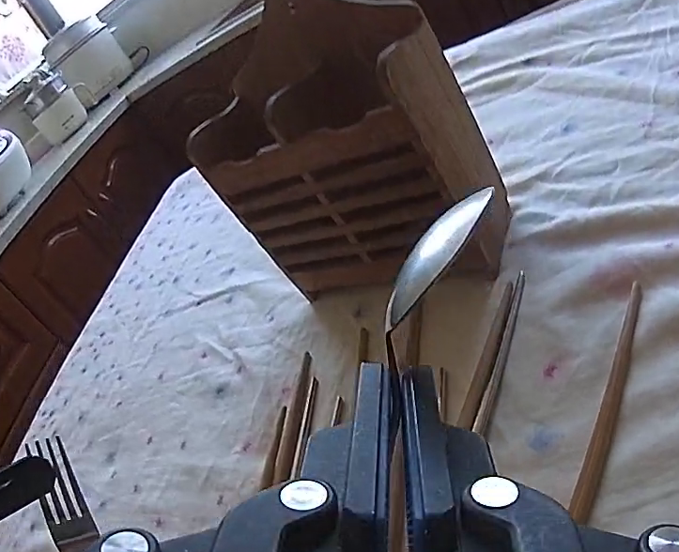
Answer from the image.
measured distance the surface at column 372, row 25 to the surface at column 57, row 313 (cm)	117.6
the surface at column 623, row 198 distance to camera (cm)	29.4
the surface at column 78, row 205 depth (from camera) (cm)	135.7
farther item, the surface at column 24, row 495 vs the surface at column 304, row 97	surface at column 304, row 97
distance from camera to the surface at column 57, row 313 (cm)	123.1
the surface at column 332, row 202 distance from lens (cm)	31.7
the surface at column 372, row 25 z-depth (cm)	29.4
